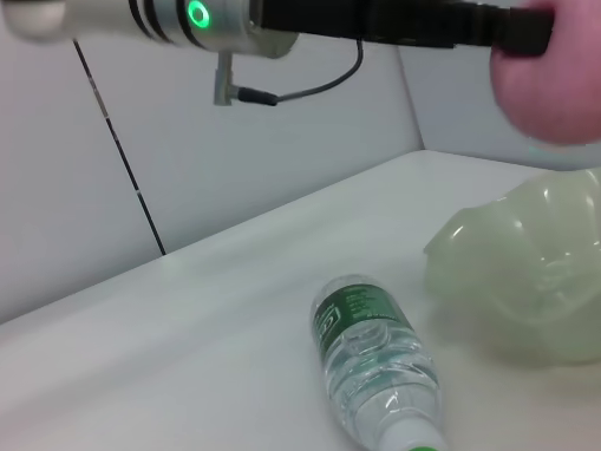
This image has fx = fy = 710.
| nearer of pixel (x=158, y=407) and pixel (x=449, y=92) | Pixel (x=158, y=407) |
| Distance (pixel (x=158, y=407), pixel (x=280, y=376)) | 9 cm |
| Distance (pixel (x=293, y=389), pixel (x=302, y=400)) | 2 cm |
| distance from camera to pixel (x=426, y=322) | 50 cm |
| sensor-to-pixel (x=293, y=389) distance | 47 cm |
